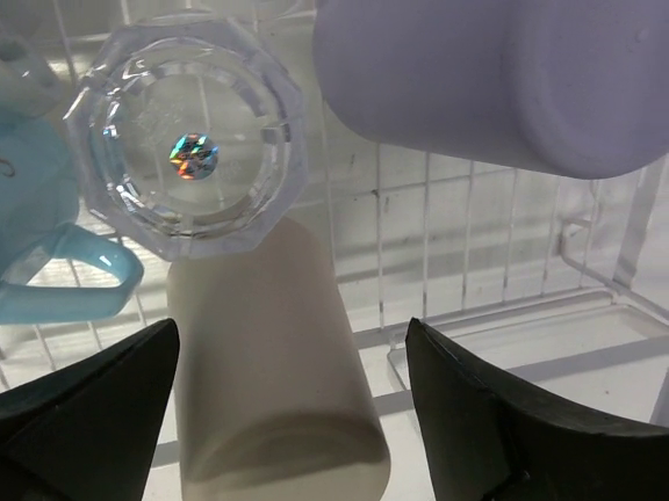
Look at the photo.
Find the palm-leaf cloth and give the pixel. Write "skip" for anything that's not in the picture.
skip
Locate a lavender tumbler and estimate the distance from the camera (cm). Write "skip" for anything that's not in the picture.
column 506, row 81, 9.1 cm
